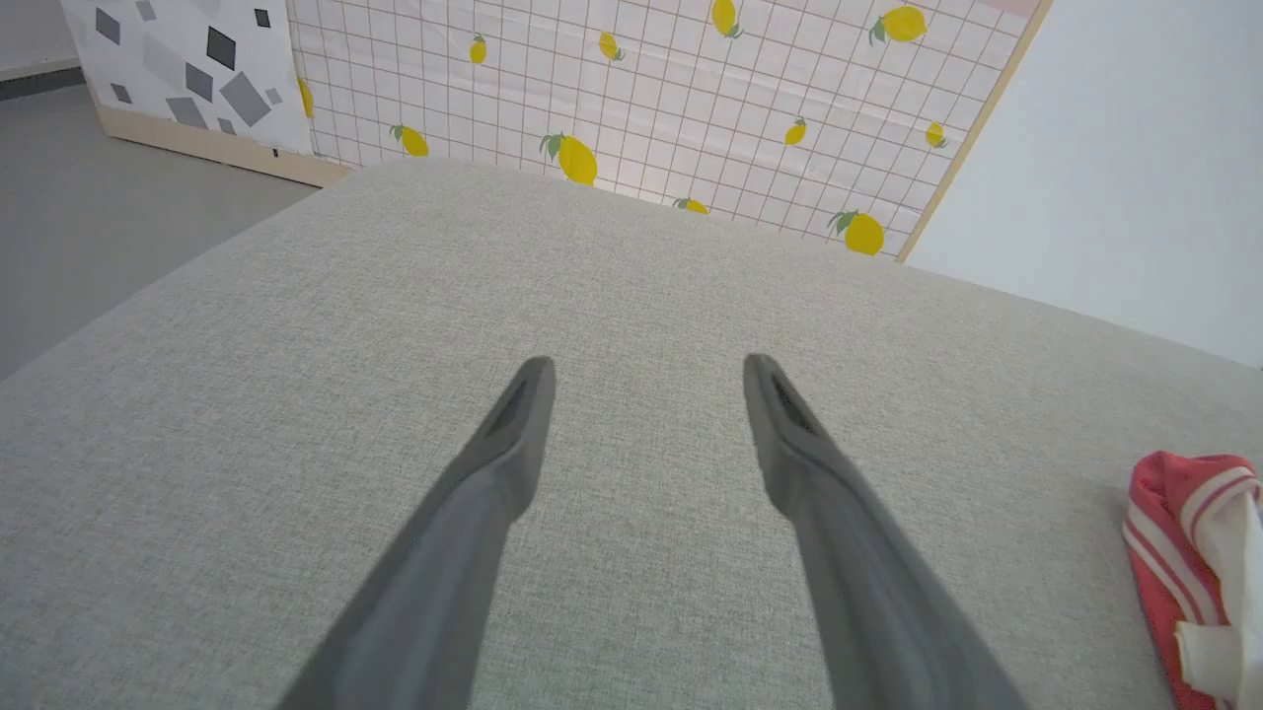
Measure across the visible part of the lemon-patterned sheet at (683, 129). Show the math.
Physical size ≈ 124.1 cm
Endpoints: (313, 129), (970, 129)
Size in the image = 970 − 313 = 657 px
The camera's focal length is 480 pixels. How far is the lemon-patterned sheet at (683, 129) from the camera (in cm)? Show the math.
Distance from the camera = focal length × physical size / size in the image = 480 × 124.1 / 657 = 90.7 cm
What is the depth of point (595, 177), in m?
0.937
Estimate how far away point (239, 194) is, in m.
0.980
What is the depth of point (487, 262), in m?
0.312
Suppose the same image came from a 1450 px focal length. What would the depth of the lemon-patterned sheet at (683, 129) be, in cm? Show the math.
Distance from the camera = focal length × physical size / size in the image = 1450 × 124.1 / 657 = 273.9 cm
